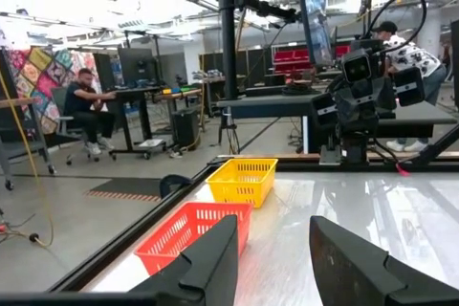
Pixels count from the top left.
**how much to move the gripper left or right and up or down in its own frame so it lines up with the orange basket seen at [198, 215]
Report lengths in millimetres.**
Aligning the claw with the orange basket seen at [198, 215] in the tool frame takes 87 millimetres to the left and 170 millimetres down.

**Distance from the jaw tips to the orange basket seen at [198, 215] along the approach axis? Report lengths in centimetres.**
Approx. 33.9 centimetres.

